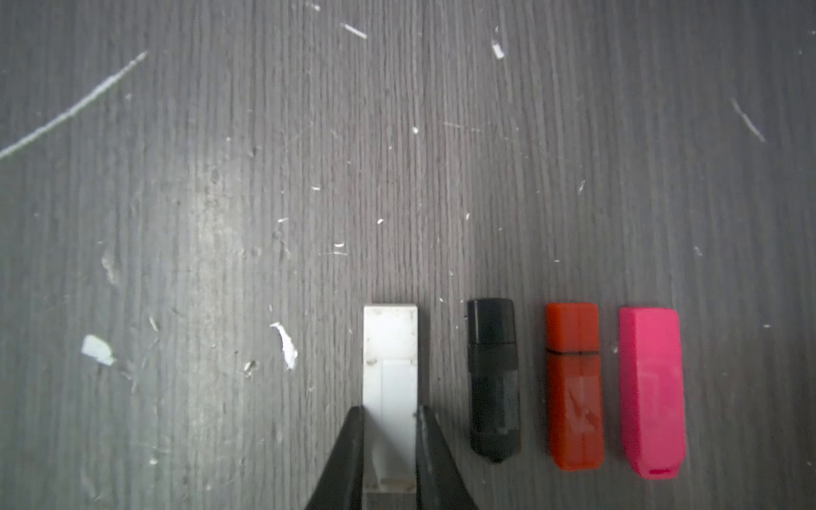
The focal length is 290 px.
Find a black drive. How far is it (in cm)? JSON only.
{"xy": [492, 380], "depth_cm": 9.9}
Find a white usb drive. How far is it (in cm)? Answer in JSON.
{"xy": [391, 353], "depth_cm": 9.3}
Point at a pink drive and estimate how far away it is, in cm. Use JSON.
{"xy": [651, 388], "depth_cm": 10.4}
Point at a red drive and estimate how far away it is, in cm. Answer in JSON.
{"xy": [574, 383], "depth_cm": 10.2}
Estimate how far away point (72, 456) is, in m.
0.09
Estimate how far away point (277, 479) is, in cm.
9.7
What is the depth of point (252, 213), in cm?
10.3
